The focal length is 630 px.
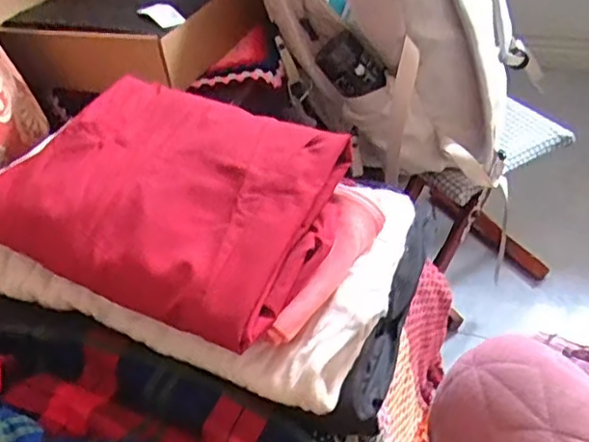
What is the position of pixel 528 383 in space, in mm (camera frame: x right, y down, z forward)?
(171, 119, 456)

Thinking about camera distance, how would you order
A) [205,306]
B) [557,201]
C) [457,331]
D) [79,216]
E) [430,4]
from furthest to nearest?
[557,201]
[457,331]
[430,4]
[79,216]
[205,306]

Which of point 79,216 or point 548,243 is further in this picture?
point 548,243

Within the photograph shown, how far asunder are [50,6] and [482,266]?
37.09 inches

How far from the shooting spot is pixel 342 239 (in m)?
0.572

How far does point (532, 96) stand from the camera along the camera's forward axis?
1.267 metres

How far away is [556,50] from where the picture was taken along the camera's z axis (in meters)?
2.043

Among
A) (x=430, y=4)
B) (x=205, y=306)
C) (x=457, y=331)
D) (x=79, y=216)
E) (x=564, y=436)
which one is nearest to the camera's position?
(x=564, y=436)

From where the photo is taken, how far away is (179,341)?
22.59 inches

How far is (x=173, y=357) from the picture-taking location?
57.2 centimetres

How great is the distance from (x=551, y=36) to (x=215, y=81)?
1.535m

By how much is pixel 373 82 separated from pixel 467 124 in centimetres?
15.4

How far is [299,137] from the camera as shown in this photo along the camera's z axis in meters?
0.597

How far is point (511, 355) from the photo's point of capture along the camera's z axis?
474 mm

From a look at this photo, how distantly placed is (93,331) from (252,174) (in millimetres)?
217

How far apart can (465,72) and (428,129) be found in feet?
0.326

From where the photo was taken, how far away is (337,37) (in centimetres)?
88.4

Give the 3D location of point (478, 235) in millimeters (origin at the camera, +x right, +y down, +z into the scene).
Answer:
(394, 32, 1340)

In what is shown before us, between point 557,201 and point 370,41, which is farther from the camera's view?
point 557,201

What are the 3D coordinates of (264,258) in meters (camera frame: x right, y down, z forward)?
(-0.024, 0.031, 0.521)

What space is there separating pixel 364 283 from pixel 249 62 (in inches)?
19.87

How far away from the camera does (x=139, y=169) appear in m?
0.605

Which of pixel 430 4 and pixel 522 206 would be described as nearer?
pixel 430 4
